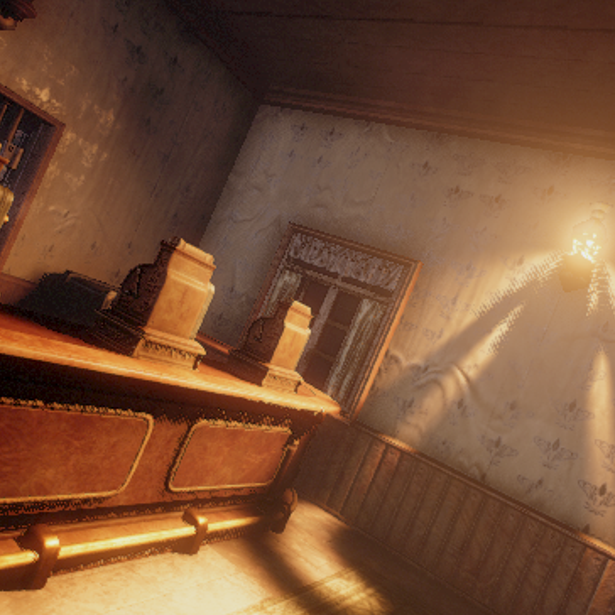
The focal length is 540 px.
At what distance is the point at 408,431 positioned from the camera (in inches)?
188

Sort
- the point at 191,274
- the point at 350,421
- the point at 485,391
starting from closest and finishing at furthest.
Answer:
the point at 191,274, the point at 485,391, the point at 350,421

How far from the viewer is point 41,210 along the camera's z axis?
4824mm

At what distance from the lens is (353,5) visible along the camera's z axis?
172 inches

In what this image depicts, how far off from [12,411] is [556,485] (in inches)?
151

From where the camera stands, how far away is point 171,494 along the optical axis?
2.89 metres

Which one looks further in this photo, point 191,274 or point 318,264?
point 318,264

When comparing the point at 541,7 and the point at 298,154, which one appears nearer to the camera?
the point at 541,7

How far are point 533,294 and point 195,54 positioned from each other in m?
4.07

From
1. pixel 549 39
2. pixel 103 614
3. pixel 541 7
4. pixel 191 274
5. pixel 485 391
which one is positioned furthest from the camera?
pixel 485 391

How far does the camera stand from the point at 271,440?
11.6 feet

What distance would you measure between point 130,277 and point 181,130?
11.5 ft

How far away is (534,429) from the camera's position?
4.29 metres

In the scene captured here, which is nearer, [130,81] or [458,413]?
[458,413]

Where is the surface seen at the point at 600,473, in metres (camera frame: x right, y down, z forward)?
(2.20, 1.26, 4.01)

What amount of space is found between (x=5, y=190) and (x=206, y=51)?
173 inches

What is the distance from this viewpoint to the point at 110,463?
2.43 meters

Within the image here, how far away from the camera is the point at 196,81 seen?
226 inches

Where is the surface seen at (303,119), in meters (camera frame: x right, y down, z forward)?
(-0.05, -2.13, 6.22)

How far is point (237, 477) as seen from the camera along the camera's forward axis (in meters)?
3.33

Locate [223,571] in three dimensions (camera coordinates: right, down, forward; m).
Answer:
(-0.47, 1.49, 2.99)

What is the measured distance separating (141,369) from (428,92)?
4065 mm

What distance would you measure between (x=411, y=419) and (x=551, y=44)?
3.08 m
